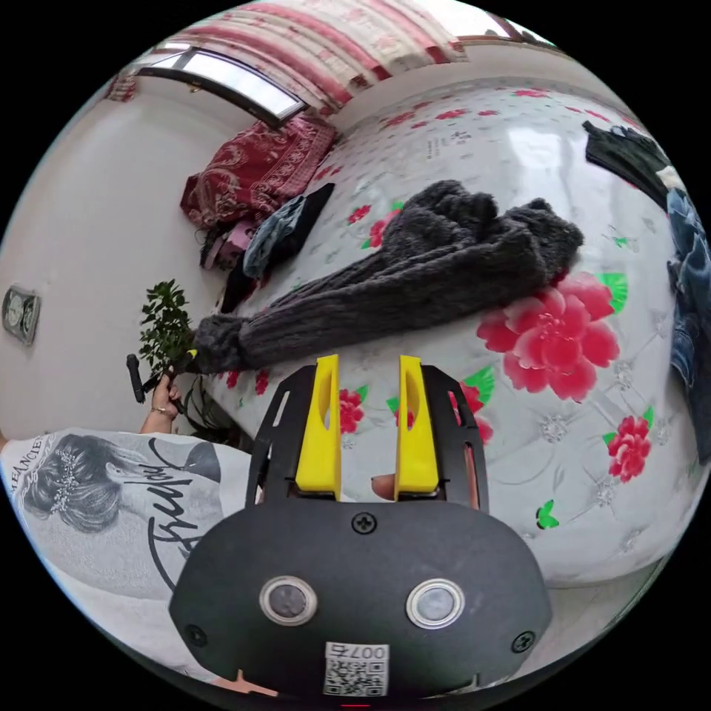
### How far is point (x=380, y=267) from me, looking through this camera?
A: 31.1 centimeters
B: 54.3 centimeters
C: 94.8 centimeters
D: 17.8 centimeters
A

### What's the distance from my viewpoint to point (x=458, y=286)?
A: 47.6 centimeters
B: 23.1 centimeters
B

### Guess how far point (x=254, y=531) is from the lens.
A: 4.0 centimeters
B: 6.8 centimeters
C: 2.4 centimeters
A

